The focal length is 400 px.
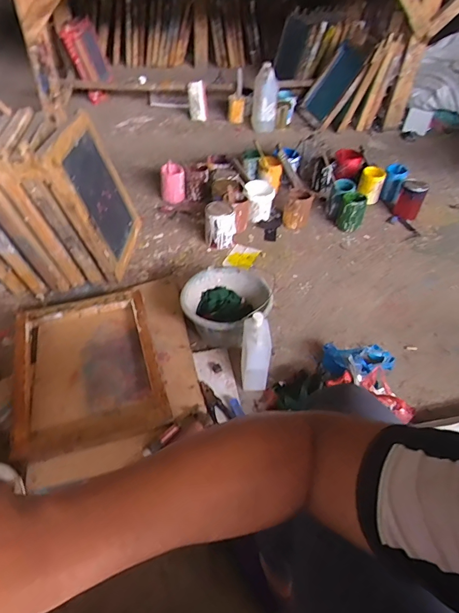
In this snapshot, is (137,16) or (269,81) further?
(137,16)

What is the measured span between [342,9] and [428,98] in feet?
2.31

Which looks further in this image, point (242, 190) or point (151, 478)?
point (242, 190)

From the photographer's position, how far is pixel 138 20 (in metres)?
2.40

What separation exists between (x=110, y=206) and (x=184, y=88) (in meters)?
1.23

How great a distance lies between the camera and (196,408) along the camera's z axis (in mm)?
984

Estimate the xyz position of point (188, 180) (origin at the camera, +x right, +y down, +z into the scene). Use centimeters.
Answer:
(-16.3, -49.9, 159.2)

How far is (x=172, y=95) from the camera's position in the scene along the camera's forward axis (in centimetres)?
220.9

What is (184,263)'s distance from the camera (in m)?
1.41

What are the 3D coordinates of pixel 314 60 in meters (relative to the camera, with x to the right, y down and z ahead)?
(0.447, -1.286, 2.109)

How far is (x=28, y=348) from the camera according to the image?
1066 millimetres

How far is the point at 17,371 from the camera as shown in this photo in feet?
3.36

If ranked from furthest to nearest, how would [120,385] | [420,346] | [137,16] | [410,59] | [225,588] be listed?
[137,16] > [410,59] > [420,346] > [120,385] > [225,588]

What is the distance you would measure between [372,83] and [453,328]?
4.230ft

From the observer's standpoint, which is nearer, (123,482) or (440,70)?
(123,482)

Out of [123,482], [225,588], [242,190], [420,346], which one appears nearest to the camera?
[123,482]

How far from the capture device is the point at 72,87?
86.10 inches

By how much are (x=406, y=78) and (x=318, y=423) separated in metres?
2.08

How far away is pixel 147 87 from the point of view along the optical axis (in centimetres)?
208.2

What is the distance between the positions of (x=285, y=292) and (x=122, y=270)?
0.54 metres

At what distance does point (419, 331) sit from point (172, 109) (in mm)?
1781

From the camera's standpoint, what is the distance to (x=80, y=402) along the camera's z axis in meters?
1.00

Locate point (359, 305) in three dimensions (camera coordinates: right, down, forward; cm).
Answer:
(40.0, -0.2, 124.0)
